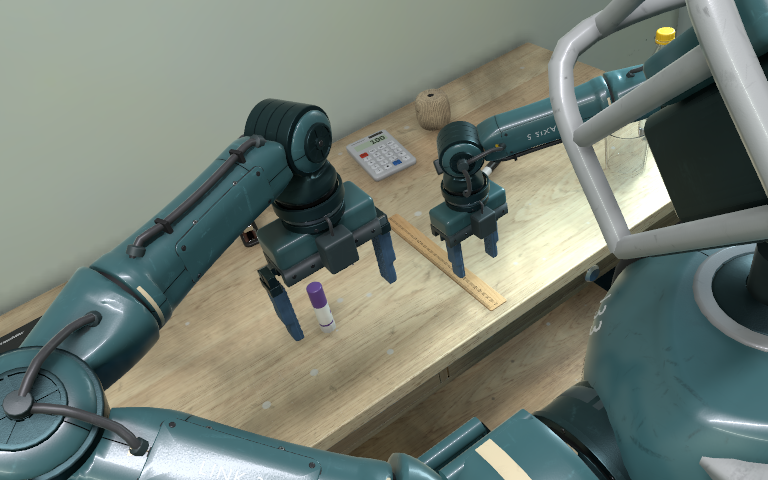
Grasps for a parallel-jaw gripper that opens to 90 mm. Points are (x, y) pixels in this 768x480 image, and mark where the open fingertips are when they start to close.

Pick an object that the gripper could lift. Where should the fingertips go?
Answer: [[304, 306], [332, 295]]

